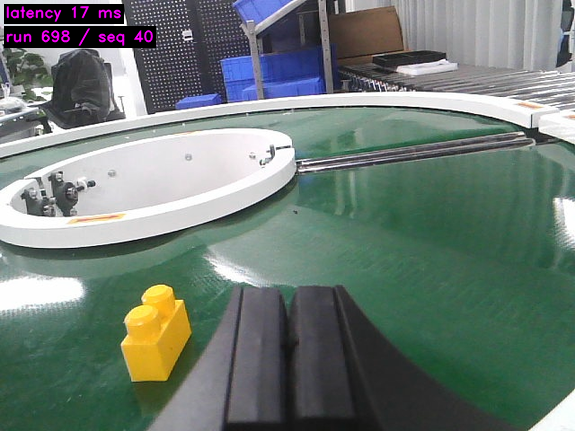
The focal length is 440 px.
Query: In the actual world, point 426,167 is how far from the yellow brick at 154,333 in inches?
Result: Around 23.4 inches, point to point.
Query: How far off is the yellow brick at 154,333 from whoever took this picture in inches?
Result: Close to 14.0 inches.
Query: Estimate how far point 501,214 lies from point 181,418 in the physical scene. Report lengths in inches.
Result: About 22.9 inches.
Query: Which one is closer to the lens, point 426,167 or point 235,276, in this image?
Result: Point 235,276 is nearer.
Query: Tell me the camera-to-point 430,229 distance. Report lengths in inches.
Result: I'd estimate 22.0 inches.
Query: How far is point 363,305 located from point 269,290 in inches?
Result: 13.0 inches or so.
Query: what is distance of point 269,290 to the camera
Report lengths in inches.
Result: About 4.5 inches.
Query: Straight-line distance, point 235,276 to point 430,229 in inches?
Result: 9.8 inches or so.
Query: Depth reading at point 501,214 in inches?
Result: I'd estimate 22.6 inches.
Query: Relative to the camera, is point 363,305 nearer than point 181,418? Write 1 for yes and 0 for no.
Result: 0
